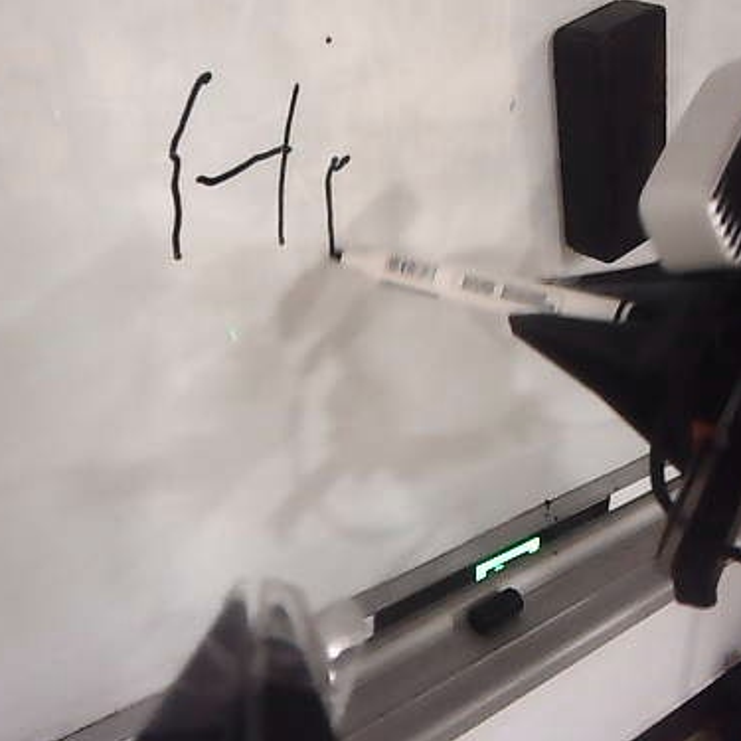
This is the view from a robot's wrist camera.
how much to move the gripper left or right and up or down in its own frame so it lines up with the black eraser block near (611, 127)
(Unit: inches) 5.4 to the right, then 2.7 down
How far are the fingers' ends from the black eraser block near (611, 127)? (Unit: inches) 14.8
